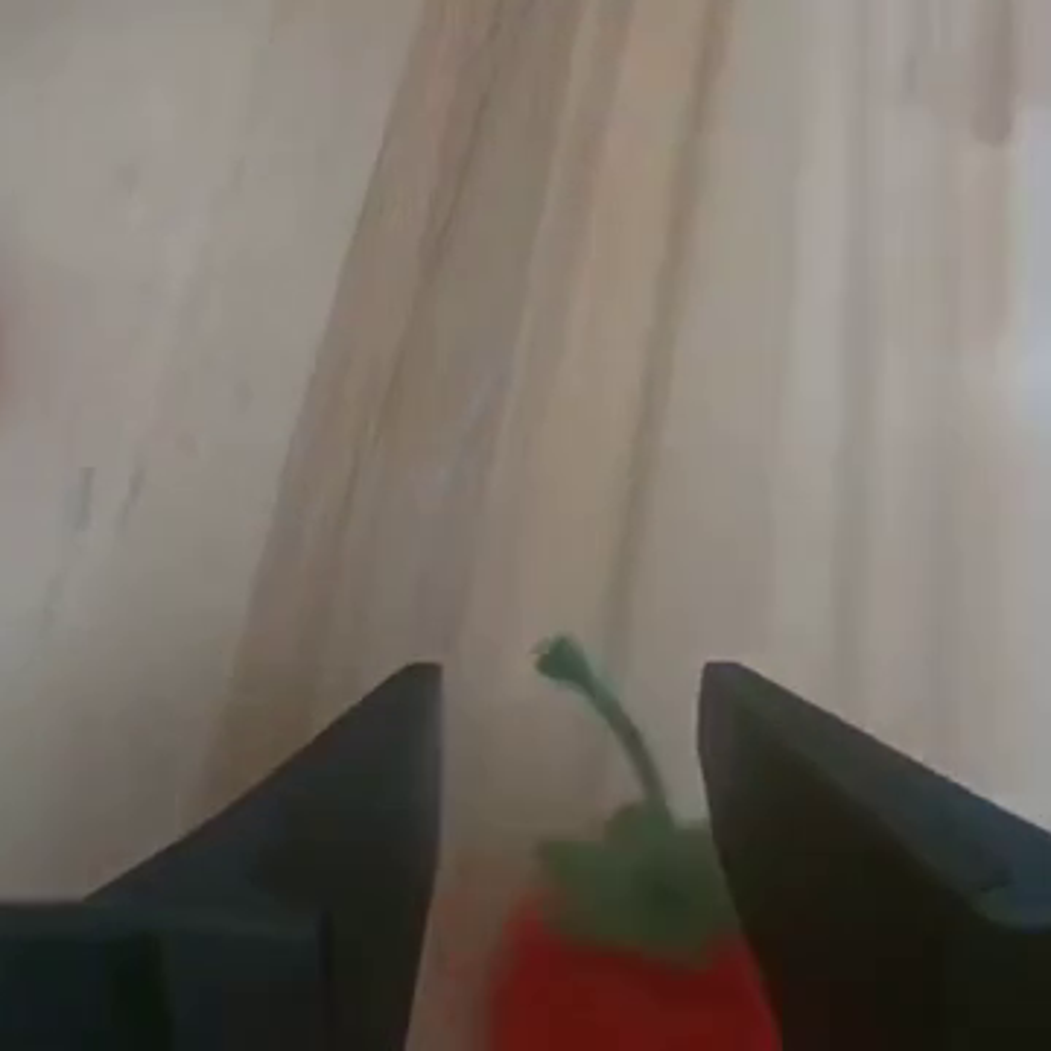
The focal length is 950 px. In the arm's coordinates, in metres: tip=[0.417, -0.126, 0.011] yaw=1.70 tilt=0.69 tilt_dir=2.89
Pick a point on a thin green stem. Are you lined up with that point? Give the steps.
Thin green stem: pixel (626, 731)
Where the gripper would land if lowered vertically: (517, 713)
Error right in the picture ≈ 0.017 m
Error up in the picture ≈ -0.002 m
Picture right, in the arm's axes = (cos(yaw), sin(yaw)) = (cos(1.70), sin(1.70)) = (-0.129, 0.992)
Picture up, in the arm's axes = (-sin(yaw), cos(yaw)) = (-0.992, -0.129)
Move = error right · picture right + error up · picture up = 0.017 · (-0.129, 0.992) + (-0.002) · (-0.992, -0.129) = (0.000, 0.017) m
New position = tip + move = (0.417, -0.126) + (0.000, 0.017) = (0.417, -0.109) m
Distance to move = √(0.000² + 0.017²) = 0.017 m
Lined up (within 0.02 m)? 0.017 < 0.02, so yes
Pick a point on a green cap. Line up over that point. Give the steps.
Green cap: pixel (634, 906)
Where the gripper would land if lowered vertically: (517, 713)
Error right in the picture ≈ 0.012 m
Error up in the picture ≈ -0.025 m
Picture right, in the arm's axes = (cos(yaw), sin(yaw)) = (cos(1.70), sin(1.70)) = (-0.129, 0.992)
Picture up, in the arm's axes = (-sin(yaw), cos(yaw)) = (-0.992, -0.129)
Move = error right · picture right + error up · picture up = 0.012 · (-0.129, 0.992) + (-0.025) · (-0.992, -0.129) = (0.023, 0.015) m
New position = tip + move = (0.417, -0.126) + (0.023, 0.015) = (0.440, -0.111) m
Distance to move = √(0.023² + 0.015²) = 0.027 m
Lined up to begin with (within 0.02 m)? 0.027 ≥ 0.02, so no
